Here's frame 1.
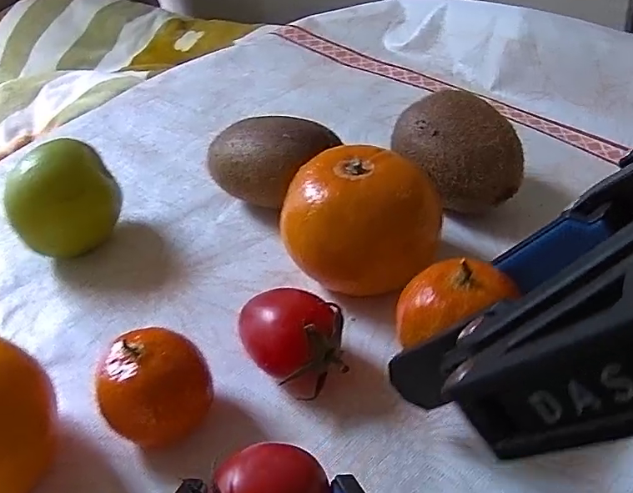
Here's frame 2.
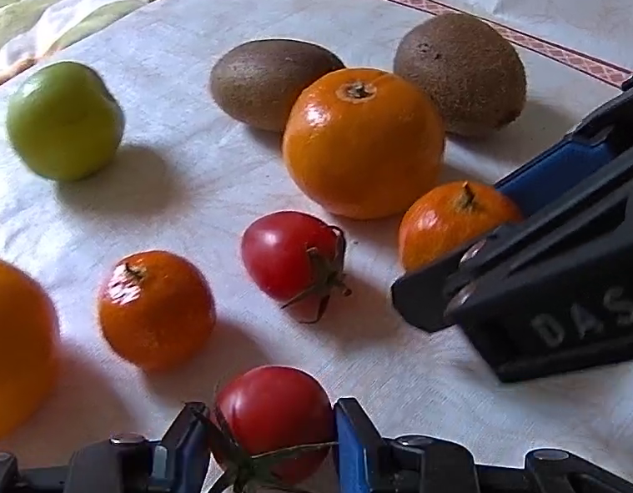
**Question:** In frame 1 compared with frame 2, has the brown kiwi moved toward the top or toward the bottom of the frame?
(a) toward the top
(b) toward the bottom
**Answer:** (b)

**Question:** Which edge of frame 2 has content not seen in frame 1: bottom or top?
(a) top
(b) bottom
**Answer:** (b)

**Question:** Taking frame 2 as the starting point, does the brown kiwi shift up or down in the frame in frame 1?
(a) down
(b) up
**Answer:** (a)

